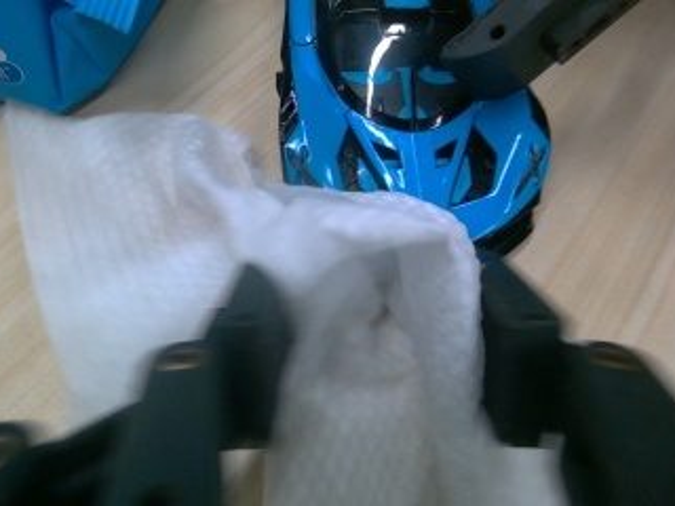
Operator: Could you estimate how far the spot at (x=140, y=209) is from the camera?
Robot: Looks like 10 centimeters.
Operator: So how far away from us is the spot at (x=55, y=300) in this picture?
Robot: I'd estimate 10 centimeters.
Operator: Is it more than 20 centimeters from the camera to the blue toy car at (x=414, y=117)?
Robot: no
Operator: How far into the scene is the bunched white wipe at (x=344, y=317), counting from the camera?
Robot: The bunched white wipe at (x=344, y=317) sits about 9 centimeters away.
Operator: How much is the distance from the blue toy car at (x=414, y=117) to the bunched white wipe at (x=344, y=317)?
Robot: Best guess: 6 centimeters.
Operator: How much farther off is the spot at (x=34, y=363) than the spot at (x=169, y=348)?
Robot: Depth difference is 4 centimeters.
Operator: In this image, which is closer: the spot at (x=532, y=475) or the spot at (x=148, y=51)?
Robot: Should be the spot at (x=532, y=475).
